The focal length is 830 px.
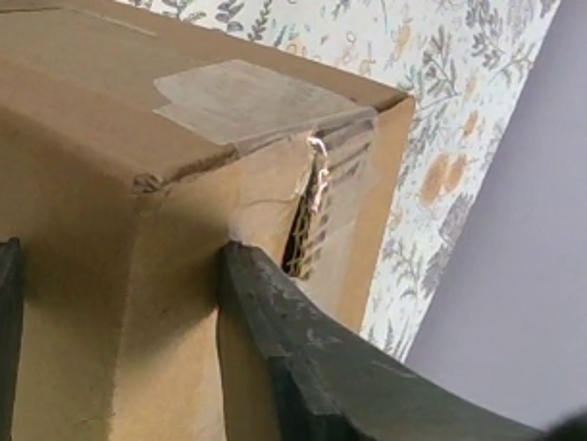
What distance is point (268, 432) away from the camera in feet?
0.31

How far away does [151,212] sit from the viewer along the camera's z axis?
124 mm

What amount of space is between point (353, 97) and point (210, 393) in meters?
0.07

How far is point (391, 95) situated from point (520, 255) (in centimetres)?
54.8

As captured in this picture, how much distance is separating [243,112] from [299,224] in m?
0.03

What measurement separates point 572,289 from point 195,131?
60.2cm

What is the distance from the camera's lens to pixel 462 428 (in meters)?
0.07

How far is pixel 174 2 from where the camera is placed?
29.4 centimetres

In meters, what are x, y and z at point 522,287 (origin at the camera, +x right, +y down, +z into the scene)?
(0.178, 0.052, 0.710)

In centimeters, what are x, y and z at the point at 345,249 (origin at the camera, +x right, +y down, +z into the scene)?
(1.1, 0.6, 19.0)

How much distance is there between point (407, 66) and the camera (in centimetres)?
49.2

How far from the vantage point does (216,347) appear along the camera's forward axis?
16.1cm

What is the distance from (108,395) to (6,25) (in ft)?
0.32

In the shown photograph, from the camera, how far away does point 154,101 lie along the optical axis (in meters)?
0.15

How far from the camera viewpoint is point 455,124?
0.60 metres

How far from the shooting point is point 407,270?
63.4cm

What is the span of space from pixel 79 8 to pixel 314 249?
0.336 feet

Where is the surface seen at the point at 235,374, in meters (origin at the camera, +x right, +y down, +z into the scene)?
(-0.009, 0.022, 0.120)
